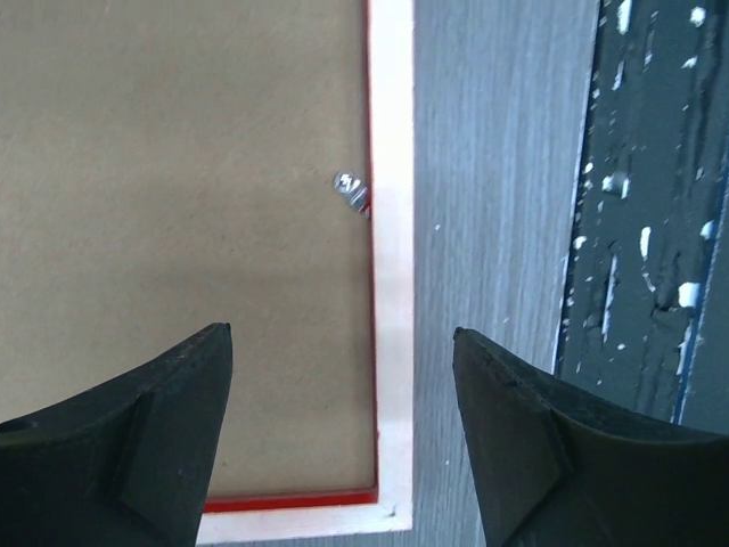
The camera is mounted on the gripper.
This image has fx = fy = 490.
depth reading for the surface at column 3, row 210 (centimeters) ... 18.3
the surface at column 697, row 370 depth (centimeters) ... 23.2
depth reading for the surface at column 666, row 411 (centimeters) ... 23.7
